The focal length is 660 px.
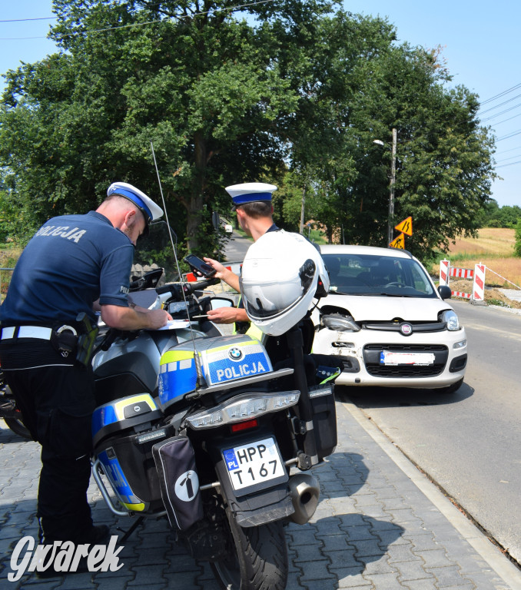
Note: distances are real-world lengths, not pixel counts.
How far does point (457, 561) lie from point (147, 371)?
74.1 inches

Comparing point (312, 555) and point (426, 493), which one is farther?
point (426, 493)

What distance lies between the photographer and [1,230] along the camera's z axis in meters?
40.1

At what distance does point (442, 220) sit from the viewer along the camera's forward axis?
120 ft

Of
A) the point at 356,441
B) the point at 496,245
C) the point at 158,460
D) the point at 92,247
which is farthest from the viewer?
the point at 496,245

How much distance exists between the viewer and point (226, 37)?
2700 cm

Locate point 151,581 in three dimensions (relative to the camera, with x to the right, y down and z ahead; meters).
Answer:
(-0.54, 1.43, 3.30)

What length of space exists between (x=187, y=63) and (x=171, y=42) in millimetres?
990

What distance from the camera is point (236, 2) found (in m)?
27.8

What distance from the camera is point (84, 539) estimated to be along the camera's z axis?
348 centimetres

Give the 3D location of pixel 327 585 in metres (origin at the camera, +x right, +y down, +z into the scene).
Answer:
(0.33, 1.41, 3.21)

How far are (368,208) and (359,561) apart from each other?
36759 mm

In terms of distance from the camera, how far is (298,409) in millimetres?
2975

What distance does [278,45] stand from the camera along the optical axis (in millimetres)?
26922

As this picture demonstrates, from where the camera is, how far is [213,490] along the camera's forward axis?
2795 mm

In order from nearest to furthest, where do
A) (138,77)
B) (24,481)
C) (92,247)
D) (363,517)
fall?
(92,247)
(363,517)
(24,481)
(138,77)

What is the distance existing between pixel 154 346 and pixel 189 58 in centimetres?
2550

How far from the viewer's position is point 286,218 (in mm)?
69062

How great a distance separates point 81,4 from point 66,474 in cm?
2849

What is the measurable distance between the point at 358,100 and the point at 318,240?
22.5 meters

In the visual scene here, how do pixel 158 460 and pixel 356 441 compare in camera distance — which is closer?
pixel 158 460

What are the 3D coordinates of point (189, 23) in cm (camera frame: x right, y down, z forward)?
(-296, -1131, 2756)

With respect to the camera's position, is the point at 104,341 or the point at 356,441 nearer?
the point at 104,341
